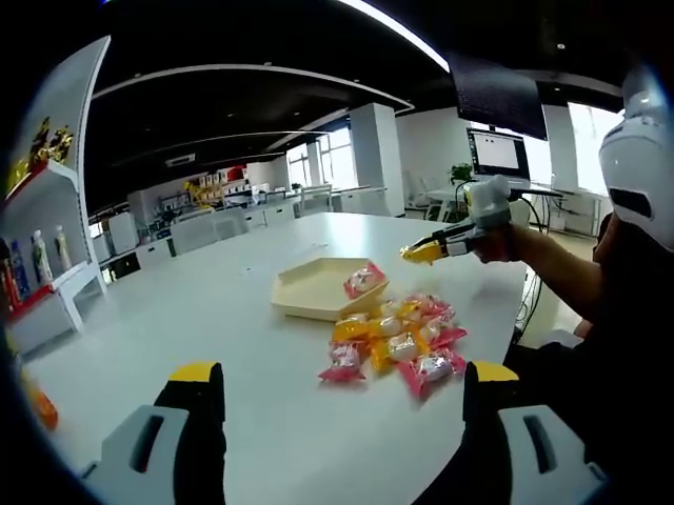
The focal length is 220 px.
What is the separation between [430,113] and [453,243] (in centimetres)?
508.2

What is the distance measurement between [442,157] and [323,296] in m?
4.774

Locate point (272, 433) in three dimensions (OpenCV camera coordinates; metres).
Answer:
(-0.067, 0.168, 0.149)

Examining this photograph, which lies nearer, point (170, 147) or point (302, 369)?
point (302, 369)

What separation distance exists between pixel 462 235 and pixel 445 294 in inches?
4.18

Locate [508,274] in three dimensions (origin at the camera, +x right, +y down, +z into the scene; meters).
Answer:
(0.346, 0.040, 0.372)

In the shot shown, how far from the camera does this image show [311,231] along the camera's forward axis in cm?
92.9

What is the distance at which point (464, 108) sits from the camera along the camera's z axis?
0.613 metres

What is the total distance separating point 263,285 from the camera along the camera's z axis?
18.56 inches

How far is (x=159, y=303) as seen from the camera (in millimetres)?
417

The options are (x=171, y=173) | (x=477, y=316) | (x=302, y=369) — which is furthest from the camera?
(x=171, y=173)

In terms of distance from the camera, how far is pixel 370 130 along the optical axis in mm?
3819

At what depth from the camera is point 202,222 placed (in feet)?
3.293

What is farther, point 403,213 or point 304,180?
point 304,180

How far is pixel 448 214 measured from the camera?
218.1 centimetres

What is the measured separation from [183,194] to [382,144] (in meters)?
5.954

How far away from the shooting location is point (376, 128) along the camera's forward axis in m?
3.691

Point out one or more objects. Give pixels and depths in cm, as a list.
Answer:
- beige hexagonal bowl [303, 296]: 40.3 cm
